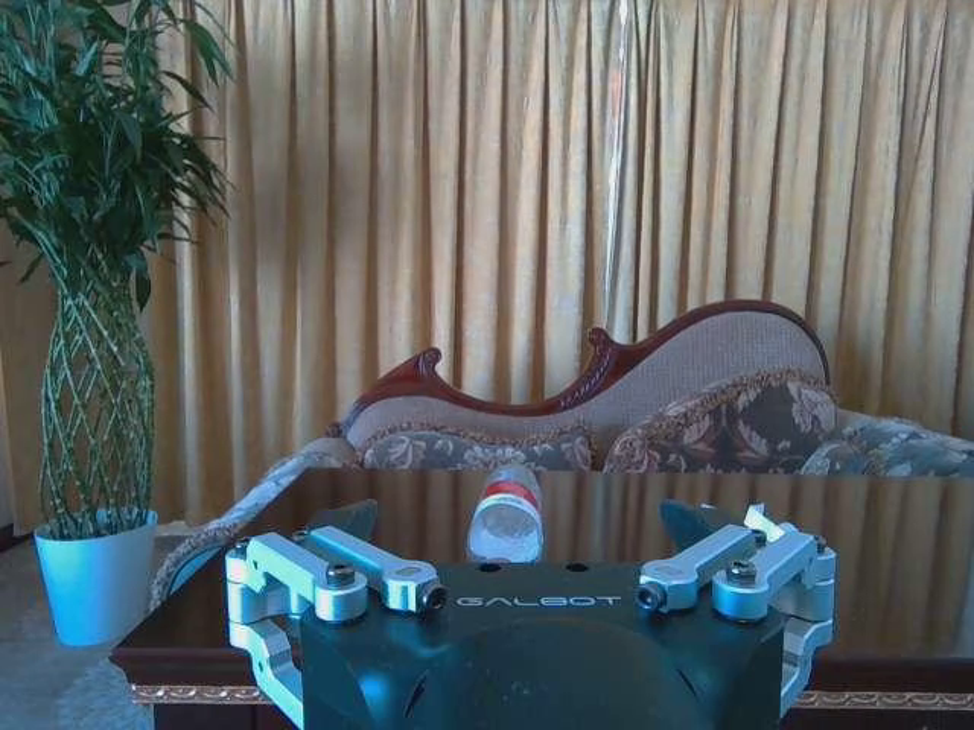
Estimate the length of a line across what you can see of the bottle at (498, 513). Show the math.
True size: about 6.1 cm
Edge pixels: (474, 513), (539, 513)
Size in pixels = 539 - 474 = 65 px
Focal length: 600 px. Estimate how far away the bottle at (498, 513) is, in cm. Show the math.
Depth = focal length * true size / size in pixels = 600 * 6.1 / 65 = 56.3 cm
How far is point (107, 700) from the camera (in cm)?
156.4
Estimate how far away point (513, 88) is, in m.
2.433
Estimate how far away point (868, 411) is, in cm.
257.6
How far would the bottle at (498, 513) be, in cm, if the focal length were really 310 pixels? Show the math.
Depth = focal length * true size / size in pixels = 310 * 6.1 / 65 = 29.1 cm
